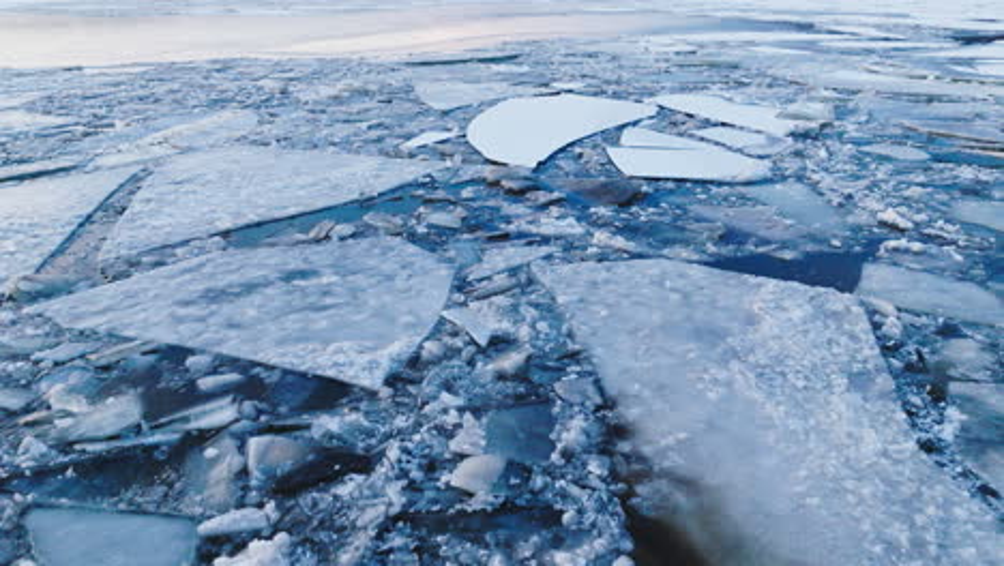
Q1. wondering how long the broken ice chunk at [282, 307] is
(Unit: m)
A1. roughly 2.80 m

Q2. Give the depth of the broken ice chunk at [282, 307] relative to the camera. (Unit: m)
A2. roughly 4.97 m

